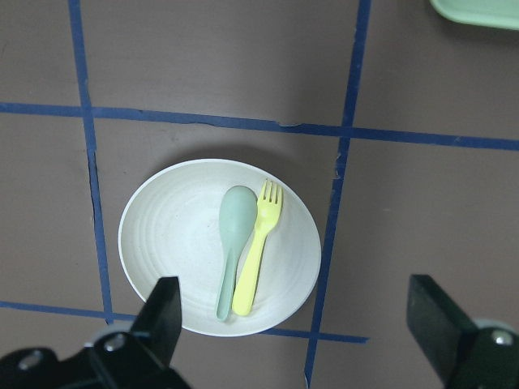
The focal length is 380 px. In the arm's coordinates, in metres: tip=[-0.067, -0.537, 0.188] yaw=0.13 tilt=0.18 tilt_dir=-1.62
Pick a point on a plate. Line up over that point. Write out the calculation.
Plate: at (168, 226)
Going straight down, the gripper lands at: (290, 150)
Error right in the image ≈ -0.124 m
Error up in the image ≈ -0.078 m
Image right, in the arm's axes = (cos(yaw), sin(yaw)) = (cos(0.13), sin(0.13)) = (0.992, 0.130)
Image up, in the arm's axes = (-sin(yaw), cos(yaw)) = (-0.130, 0.992)
Move = error right · image right + error up · image up = -0.124 · (0.992, 0.130) + (-0.078) · (-0.130, 0.992) = (-0.113, -0.093) m
New position = tip + move = (-0.067, -0.537) + (-0.113, -0.093) = (-0.180, -0.630) m
Distance to move = √((-0.113)² + (-0.093)²) = 0.146 m
Lined up to begin with (within 0.02 m)? 0.146 ≥ 0.02, so no
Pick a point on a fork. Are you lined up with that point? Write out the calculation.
Fork: at (271, 196)
Going straight down, the gripper lands at: (290, 150)
Error right in the image ≈ -0.019 m
Error up in the image ≈ -0.043 m
Image right, in the arm's axes = (cos(yaw), sin(yaw)) = (cos(0.13), sin(0.13)) = (0.992, 0.130)
Image up, in the arm's axes = (-sin(yaw), cos(yaw)) = (-0.130, 0.992)
Move = error right · image right + error up · image up = -0.019 · (0.992, 0.130) + (-0.043) · (-0.130, 0.992) = (-0.013, -0.045) m
New position = tip + move = (-0.067, -0.537) + (-0.013, -0.045) = (-0.080, -0.582) m
Distance to move = √((-0.013)² + (-0.045)²) = 0.047 m
Lined up (within 0.02 m)? 0.047 ≥ 0.02, so no
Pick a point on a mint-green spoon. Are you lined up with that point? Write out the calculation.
Mint-green spoon: at (238, 208)
Going straight down, the gripper lands at: (290, 150)
Error right in the image ≈ -0.049 m
Error up in the image ≈ -0.052 m
Image right, in the arm's axes = (cos(yaw), sin(yaw)) = (cos(0.13), sin(0.13)) = (0.992, 0.130)
Image up, in the arm's axes = (-sin(yaw), cos(yaw)) = (-0.130, 0.992)
Move = error right · image right + error up · image up = -0.049 · (0.992, 0.130) + (-0.052) · (-0.130, 0.992) = (-0.042, -0.058) m
New position = tip + move = (-0.067, -0.537) + (-0.042, -0.058) = (-0.109, -0.595) m
Distance to move = √((-0.042)² + (-0.058)²) = 0.072 m
Lined up (within 0.02 m)? 0.072 ≥ 0.02, so no
